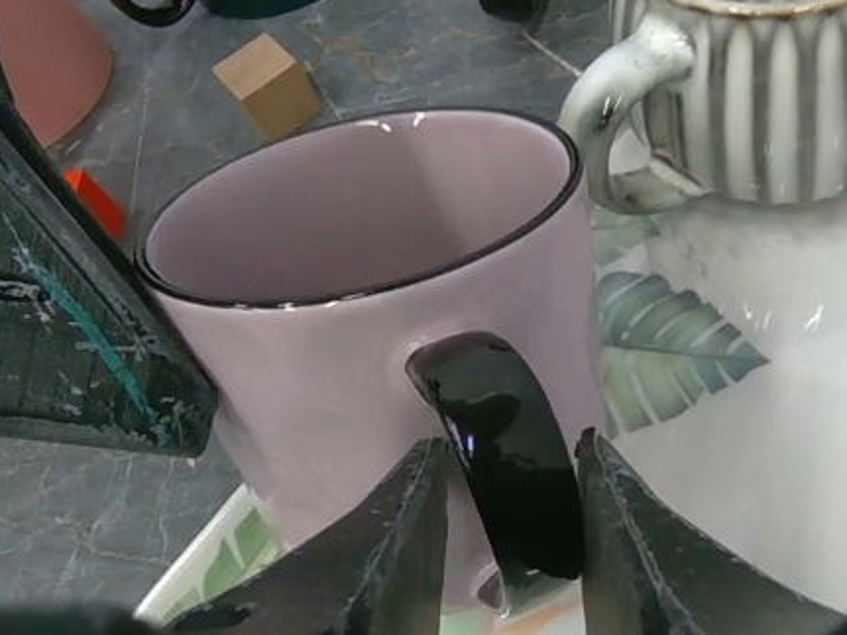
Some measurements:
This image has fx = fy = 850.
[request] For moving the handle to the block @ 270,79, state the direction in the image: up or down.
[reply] up
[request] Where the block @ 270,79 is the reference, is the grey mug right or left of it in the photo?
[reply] right
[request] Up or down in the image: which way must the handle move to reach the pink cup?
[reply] up
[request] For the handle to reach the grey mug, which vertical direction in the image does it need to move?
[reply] up
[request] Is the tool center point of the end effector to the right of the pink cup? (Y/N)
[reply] Y
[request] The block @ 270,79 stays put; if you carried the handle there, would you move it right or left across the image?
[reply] left
